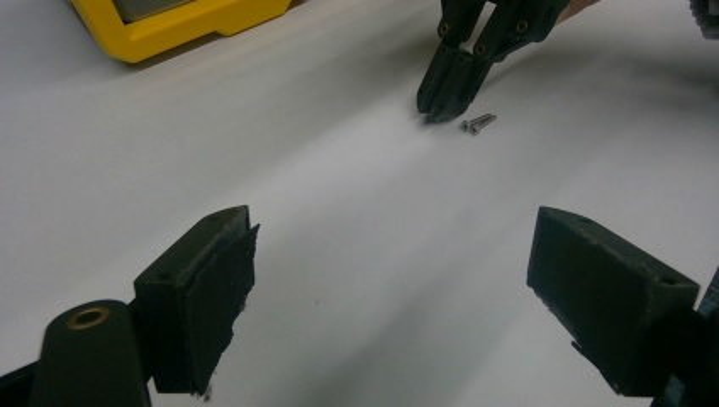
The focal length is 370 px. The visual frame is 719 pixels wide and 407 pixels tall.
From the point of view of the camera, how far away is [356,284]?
0.592 feet

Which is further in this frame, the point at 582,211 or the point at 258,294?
the point at 582,211

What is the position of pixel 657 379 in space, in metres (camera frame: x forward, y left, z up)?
(0.066, -0.053, -0.031)

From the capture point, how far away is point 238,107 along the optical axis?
0.779ft

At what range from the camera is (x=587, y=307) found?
7.7 centimetres

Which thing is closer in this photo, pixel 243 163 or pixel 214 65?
pixel 243 163

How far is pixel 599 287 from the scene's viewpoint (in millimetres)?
73

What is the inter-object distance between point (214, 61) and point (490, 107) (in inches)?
7.67

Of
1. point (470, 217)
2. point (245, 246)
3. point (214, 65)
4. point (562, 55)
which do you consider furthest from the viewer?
point (562, 55)

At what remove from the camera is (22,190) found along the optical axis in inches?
7.84

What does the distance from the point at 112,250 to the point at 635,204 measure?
0.938 feet

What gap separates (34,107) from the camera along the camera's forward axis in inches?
9.07

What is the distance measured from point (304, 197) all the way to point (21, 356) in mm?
142

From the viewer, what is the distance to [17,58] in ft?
0.829

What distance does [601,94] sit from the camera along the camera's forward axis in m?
0.259

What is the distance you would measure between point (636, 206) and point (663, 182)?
0.029 m

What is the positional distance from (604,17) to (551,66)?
3.67 inches

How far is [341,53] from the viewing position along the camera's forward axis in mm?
270

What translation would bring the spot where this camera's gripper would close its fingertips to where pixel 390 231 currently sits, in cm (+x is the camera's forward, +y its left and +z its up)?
(8.3, -0.7, -0.7)

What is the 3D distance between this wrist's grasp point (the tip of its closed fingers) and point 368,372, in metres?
0.081

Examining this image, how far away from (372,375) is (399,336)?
21 mm

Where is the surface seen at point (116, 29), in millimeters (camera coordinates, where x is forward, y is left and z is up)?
(221, 148, 106)

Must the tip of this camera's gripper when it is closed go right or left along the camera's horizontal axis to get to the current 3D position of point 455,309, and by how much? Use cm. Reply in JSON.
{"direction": "right", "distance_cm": 3.6}

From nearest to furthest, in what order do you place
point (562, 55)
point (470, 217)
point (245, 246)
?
point (245, 246), point (470, 217), point (562, 55)

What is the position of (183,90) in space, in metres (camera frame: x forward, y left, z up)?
(0.244, 0.117, 0.075)

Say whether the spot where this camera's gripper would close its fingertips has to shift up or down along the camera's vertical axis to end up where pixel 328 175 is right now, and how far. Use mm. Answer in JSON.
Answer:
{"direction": "up", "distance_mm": 24}
